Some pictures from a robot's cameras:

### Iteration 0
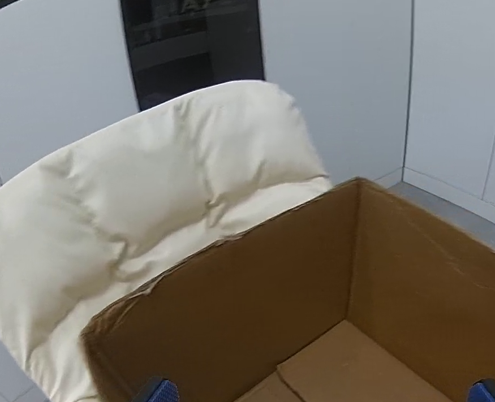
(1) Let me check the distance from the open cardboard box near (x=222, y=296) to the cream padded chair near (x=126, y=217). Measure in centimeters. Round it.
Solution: 19
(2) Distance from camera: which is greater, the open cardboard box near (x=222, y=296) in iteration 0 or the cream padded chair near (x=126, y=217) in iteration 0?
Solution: cream padded chair

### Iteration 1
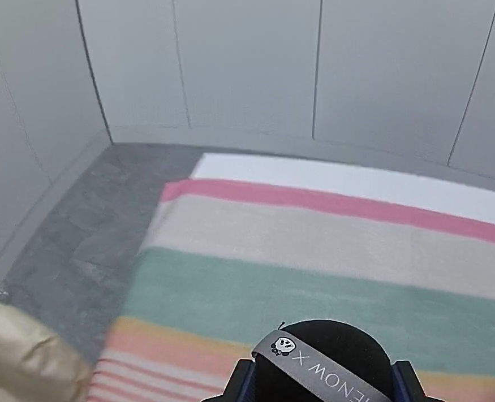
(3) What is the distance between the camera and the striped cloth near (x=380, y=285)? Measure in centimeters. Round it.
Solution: 29
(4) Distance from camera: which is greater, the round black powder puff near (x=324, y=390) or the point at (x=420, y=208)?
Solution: point at (x=420, y=208)

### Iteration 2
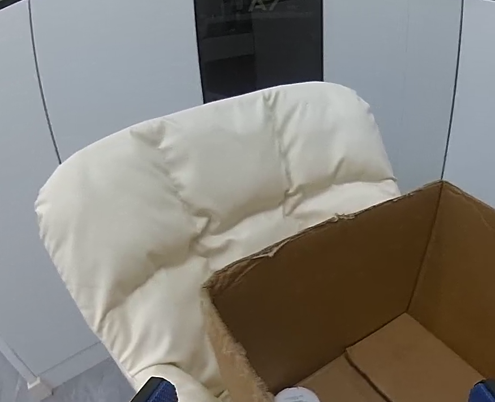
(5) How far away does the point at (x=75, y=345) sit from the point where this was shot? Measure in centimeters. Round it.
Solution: 90
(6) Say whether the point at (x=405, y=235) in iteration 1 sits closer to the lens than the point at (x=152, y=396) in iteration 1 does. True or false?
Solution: False
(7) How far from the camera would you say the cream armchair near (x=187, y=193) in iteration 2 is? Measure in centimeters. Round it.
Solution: 43
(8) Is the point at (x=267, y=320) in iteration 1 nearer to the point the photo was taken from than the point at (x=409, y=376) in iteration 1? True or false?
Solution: False
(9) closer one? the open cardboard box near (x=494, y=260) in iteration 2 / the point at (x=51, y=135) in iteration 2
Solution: open cardboard box near (x=494, y=260) in iteration 2
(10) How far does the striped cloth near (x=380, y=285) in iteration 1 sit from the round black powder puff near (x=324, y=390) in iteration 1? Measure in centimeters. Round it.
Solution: 22
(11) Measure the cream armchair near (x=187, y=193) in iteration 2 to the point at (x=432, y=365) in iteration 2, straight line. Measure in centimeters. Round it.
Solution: 39
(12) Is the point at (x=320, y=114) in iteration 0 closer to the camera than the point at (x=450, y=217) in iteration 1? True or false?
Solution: False
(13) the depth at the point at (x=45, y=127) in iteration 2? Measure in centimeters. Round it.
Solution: 69
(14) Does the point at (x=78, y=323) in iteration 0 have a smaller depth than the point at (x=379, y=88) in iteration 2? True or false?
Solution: True
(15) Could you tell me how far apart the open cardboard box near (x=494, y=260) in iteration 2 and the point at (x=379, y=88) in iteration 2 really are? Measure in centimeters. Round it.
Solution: 95
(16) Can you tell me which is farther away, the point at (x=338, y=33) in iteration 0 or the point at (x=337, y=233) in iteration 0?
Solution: point at (x=338, y=33) in iteration 0
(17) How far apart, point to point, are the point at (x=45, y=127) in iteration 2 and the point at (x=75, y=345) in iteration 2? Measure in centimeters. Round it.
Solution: 62
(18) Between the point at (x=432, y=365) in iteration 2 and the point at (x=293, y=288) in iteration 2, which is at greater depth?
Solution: point at (x=432, y=365) in iteration 2
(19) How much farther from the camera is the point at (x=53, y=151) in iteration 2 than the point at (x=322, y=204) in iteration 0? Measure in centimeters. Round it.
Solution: 40
